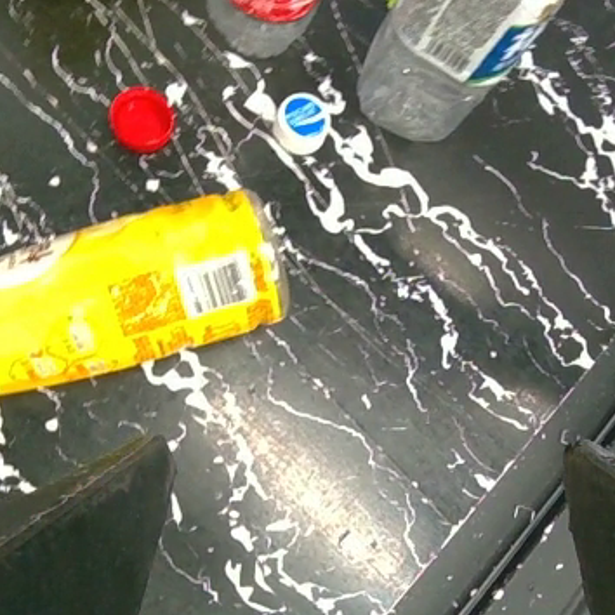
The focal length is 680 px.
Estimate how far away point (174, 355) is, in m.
0.357
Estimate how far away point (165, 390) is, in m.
0.354
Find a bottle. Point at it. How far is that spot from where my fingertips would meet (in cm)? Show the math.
Where the fingertips would meet: pixel (362, 452), depth ≈ 14.9 cm
Bottle: pixel (122, 292), depth ≈ 29.2 cm
Forward = object depth - fingertip depth = 29.2 - 14.9 = 14.3 cm
Right of the fingertips ≈ -10.5 cm
Down from the fingertips ≈ -5.0 cm
Distance = √(forward² + right² + down²) = √(14.3² + (-10.5)² + (-5.0)²) = 18.4 cm
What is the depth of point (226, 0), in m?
0.349
